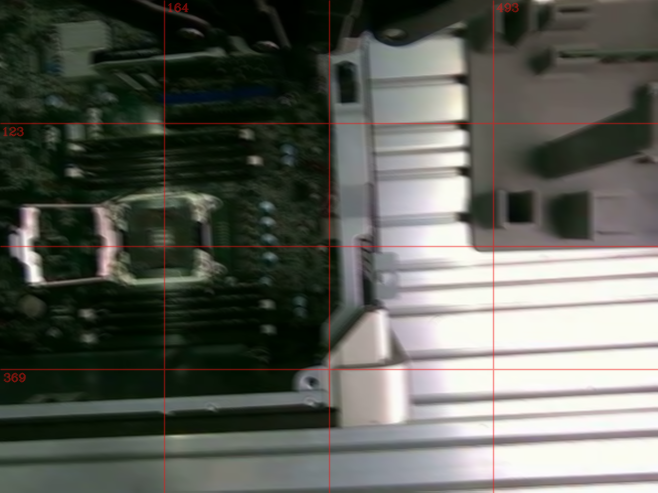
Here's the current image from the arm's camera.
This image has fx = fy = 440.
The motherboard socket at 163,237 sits 14.3 inches from the camera.
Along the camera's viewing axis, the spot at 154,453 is 15.2 inches out.
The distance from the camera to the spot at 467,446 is 15.1 inches.
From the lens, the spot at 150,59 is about 11.5 inches away.
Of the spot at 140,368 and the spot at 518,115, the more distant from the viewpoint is the spot at 518,115.
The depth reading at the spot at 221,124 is 14.2 inches.
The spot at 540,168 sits 14.6 inches from the camera.
